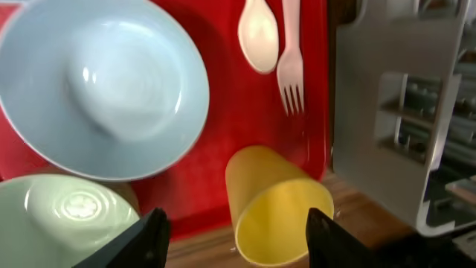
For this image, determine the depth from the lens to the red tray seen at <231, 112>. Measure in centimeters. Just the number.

21.6

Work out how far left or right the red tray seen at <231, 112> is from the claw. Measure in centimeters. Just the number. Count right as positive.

-0.5

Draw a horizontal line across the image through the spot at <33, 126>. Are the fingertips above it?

no

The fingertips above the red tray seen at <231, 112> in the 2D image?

no

